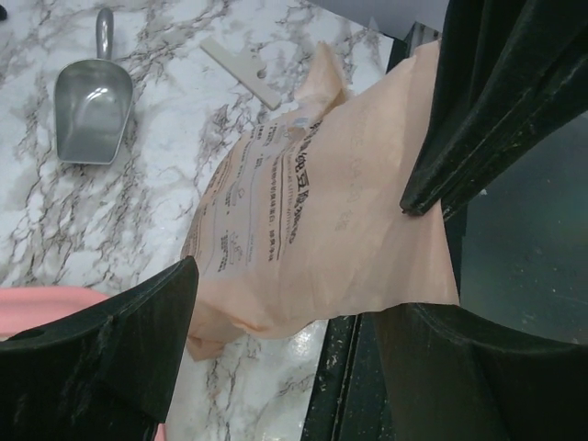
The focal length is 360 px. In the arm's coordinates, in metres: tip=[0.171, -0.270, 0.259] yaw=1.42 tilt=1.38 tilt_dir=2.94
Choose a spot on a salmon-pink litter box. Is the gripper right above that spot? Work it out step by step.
Salmon-pink litter box: at (28, 308)
Where the gripper would land: (259, 309)
Offset right in the image ≈ -0.147 m
Offset up in the image ≈ 0.012 m
Image right, in the arm's axes = (cos(yaw), sin(yaw)) = (cos(1.42), sin(1.42)) = (0.150, 0.989)
Image up, in the arm's axes = (-sin(yaw), cos(yaw)) = (-0.989, 0.150)
Move = offset right * image right + offset up * image up = -0.147 * (0.150, 0.989) + 0.012 * (-0.989, 0.150) = (-0.034, -0.144) m
Goal = tip + move = (0.171, -0.270) + (-0.034, -0.144) = (0.137, -0.414) m
Distance to move = sqrt((-0.034)^2 + (-0.144)^2) = 0.148 m
Lined up (within 0.02 m)? 0.148 >= 0.02, so no
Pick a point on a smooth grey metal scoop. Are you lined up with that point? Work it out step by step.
Smooth grey metal scoop: at (93, 87)
Where the gripper would land: (259, 309)
Offset right in the image ≈ -0.193 m
Offset up in the image ≈ 0.298 m
Image right, in the arm's axes = (cos(yaw), sin(yaw)) = (cos(1.42), sin(1.42)) = (0.150, 0.989)
Image up, in the arm's axes = (-sin(yaw), cos(yaw)) = (-0.989, 0.150)
Move = offset right * image right + offset up * image up = -0.193 * (0.150, 0.989) + 0.298 * (-0.989, 0.150) = (-0.324, -0.146) m
Goal = tip + move = (0.171, -0.270) + (-0.324, -0.146) = (-0.153, -0.416) m
Distance to move = sqrt((-0.324)^2 + (-0.146)^2) = 0.355 m
Lined up (within 0.02 m)? 0.355 >= 0.02, so no
